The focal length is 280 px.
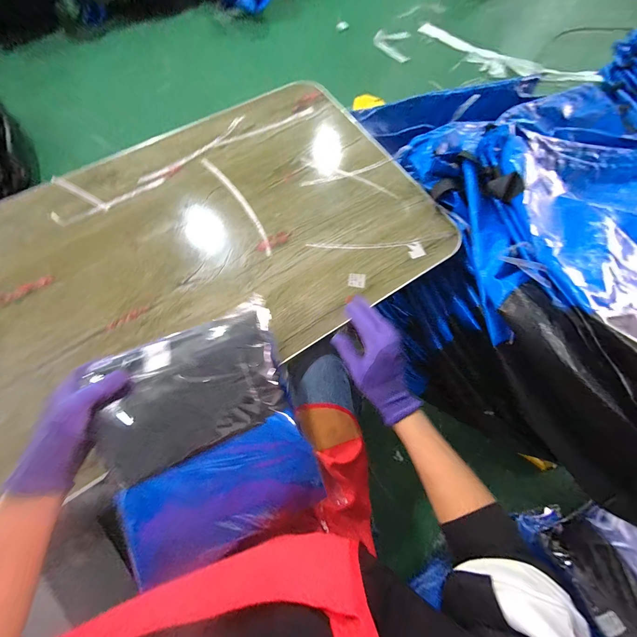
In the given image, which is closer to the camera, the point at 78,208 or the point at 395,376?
the point at 395,376

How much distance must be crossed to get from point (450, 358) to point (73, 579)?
0.919 meters

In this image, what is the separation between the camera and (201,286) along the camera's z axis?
511mm

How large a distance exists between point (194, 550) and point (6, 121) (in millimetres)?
1631

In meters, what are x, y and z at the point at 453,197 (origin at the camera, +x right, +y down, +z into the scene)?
(0.265, -0.239, 0.549)

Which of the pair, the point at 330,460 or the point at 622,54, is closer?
the point at 330,460

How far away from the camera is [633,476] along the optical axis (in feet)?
1.316

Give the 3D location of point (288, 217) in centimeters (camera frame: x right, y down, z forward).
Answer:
(-6.2, -20.6, 57.1)

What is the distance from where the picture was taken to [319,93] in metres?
0.705

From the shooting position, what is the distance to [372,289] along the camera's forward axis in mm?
516

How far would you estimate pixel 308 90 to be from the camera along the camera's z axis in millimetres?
703

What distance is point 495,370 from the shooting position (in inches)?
22.63

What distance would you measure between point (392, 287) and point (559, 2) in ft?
8.164

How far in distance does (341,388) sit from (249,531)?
0.239 metres

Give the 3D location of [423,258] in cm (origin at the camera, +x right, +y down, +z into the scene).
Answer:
(20.2, -11.5, 53.6)

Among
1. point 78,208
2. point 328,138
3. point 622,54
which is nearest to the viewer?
point 78,208

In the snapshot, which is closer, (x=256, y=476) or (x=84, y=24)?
(x=256, y=476)

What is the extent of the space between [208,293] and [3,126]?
1.313 metres

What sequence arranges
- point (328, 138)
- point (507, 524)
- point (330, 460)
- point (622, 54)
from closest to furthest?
point (330, 460) < point (328, 138) < point (507, 524) < point (622, 54)

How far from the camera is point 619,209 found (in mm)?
609

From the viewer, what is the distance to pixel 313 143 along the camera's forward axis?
638 millimetres

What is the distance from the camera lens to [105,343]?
1.535ft

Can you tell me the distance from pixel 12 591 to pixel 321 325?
464 mm
